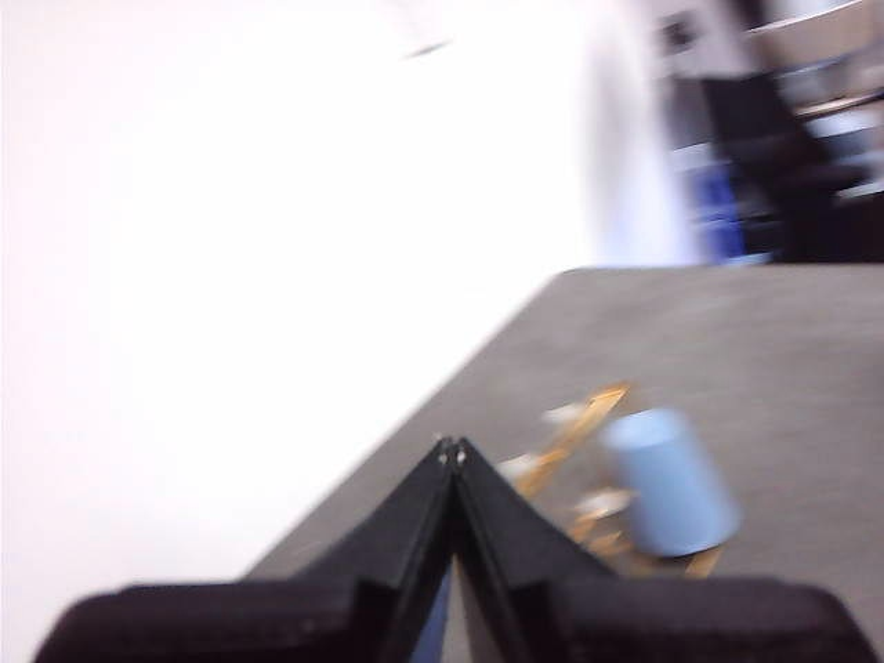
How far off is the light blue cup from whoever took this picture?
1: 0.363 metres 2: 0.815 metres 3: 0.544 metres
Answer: 3
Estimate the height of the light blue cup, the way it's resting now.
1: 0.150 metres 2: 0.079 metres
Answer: 1
